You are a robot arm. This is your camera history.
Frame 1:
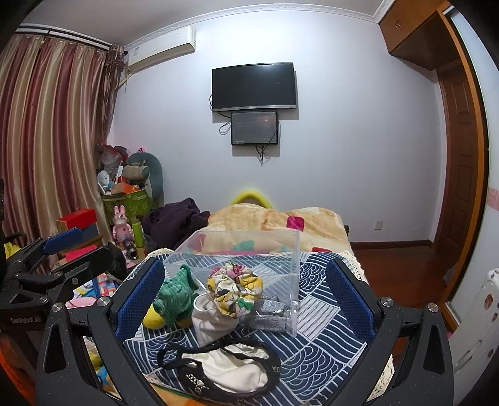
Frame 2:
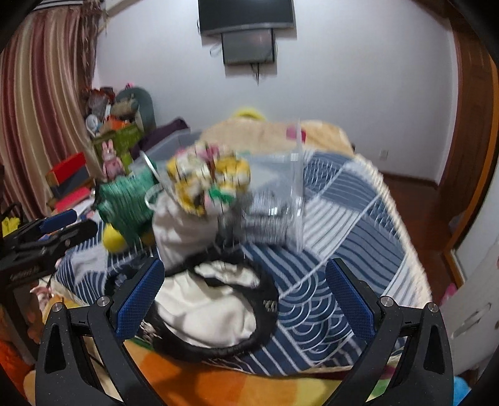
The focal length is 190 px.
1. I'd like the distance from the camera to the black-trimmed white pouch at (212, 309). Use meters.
about 0.14 m
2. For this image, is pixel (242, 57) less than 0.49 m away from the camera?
no
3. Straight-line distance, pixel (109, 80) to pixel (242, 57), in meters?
about 1.44 m
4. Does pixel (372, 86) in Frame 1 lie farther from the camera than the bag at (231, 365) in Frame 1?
yes
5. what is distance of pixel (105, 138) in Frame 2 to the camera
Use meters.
about 1.26 m
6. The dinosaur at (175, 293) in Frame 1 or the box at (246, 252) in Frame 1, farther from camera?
the box
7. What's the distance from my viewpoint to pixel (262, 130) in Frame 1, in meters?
about 1.48 m
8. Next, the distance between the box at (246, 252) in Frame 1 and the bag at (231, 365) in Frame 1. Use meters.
about 0.29 m
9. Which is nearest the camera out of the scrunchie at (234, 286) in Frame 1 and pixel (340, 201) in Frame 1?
the scrunchie at (234, 286) in Frame 1
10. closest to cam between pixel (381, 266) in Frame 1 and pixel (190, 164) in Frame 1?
pixel (381, 266) in Frame 1
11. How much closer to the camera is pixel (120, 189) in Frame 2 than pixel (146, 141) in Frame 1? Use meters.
1.60 m
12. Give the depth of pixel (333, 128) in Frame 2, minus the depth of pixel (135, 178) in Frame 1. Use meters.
-0.89 m
